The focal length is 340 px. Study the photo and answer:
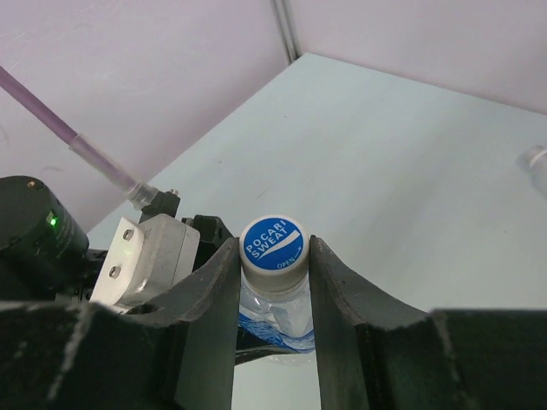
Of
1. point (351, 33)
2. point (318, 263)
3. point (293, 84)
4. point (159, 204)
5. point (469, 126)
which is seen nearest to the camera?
point (318, 263)

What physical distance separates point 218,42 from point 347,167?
1.360ft

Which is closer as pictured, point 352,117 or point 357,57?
point 352,117

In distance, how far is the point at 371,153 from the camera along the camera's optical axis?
1.934ft

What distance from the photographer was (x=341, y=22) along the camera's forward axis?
2.339 feet

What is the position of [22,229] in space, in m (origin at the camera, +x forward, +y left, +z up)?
(0.178, 0.132, -0.013)

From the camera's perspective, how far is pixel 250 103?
2.587 feet

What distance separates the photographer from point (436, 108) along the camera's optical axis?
1.999 feet

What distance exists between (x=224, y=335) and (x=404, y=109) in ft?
2.07

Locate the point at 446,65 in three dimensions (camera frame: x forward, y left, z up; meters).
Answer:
(0.605, -0.312, 0.252)

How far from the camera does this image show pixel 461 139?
551mm

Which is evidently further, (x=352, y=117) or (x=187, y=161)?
(x=187, y=161)

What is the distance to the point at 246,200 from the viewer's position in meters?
0.61

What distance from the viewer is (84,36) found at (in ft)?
1.90

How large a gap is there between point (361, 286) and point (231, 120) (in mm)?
721

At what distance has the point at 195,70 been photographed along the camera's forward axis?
29.12 inches

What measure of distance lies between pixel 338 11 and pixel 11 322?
31.37 inches

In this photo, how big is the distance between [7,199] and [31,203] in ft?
0.05

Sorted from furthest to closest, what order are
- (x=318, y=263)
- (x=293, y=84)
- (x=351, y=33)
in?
1. (x=293, y=84)
2. (x=351, y=33)
3. (x=318, y=263)

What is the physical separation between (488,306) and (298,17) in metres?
0.71

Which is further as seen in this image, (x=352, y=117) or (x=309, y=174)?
(x=352, y=117)

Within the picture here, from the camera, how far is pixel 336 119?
2.196 ft

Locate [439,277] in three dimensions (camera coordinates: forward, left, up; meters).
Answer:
(0.430, -0.213, -0.094)
